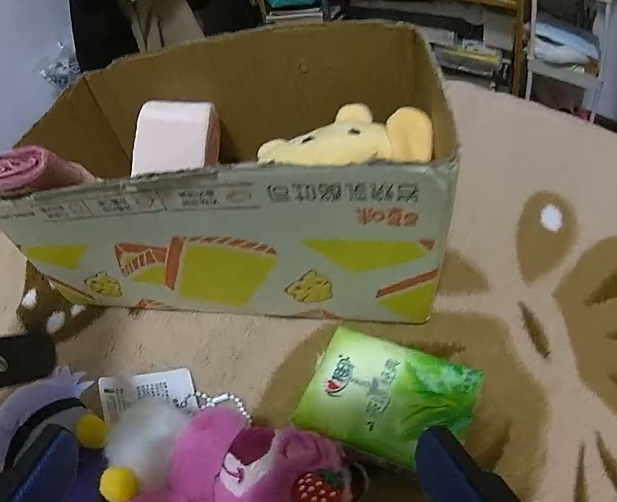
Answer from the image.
1. The green tissue pack at (383, 403) is less than 340 mm from camera, true?
Yep.
2. What's the camera depth reading for the pale pink block at (175, 138)? In mm, please. Answer in a sentence.
The image puts the pale pink block at (175, 138) at a depth of 256 mm.
3. Now find how far the pale pink block at (175, 138) is from the green tissue pack at (383, 403). In mm, please. Answer in a sentence.
The direct distance between the green tissue pack at (383, 403) and the pale pink block at (175, 138) works out to 204 mm.
4. what depth is the pink roll at (18, 171) at
In mm, please. Tell me briefly.
The pink roll at (18, 171) sits 158 mm from the camera.
